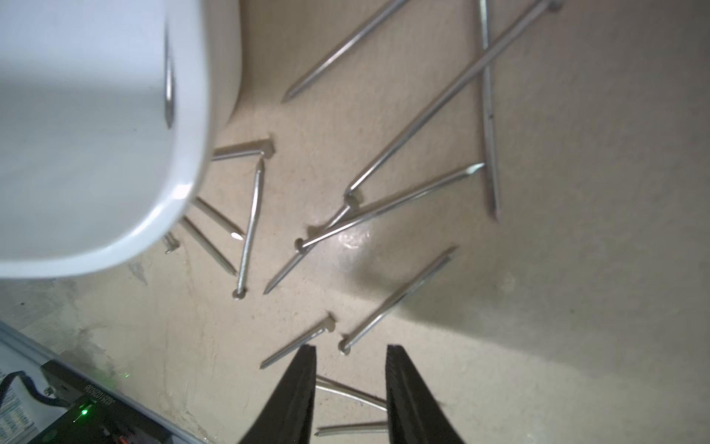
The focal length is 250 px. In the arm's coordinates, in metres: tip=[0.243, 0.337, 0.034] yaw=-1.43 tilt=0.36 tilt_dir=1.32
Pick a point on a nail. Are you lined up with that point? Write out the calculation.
Nail: at (445, 258)
Going straight down, the gripper lands at: (369, 318)
Offset right in the image ≈ 0.029 m
Offset up in the image ≈ 0.035 m
Image right, in the arm's axes = (cos(yaw), sin(yaw)) = (cos(-1.43), sin(-1.43)) = (0.140, -0.990)
Image up, in the arm's axes = (-sin(yaw), cos(yaw)) = (0.990, 0.140)
Move = offset right × image right + offset up × image up = 0.029 × (0.140, -0.990) + 0.035 × (0.990, 0.140) = (0.039, -0.024) m
New position = tip + move = (0.243, 0.337) + (0.039, -0.024) = (0.282, 0.313) m
Length of the move = √(0.039² + (-0.024)²) = 0.046 m
Lined up (within 0.02 m)? 0.046 ≥ 0.02, so no
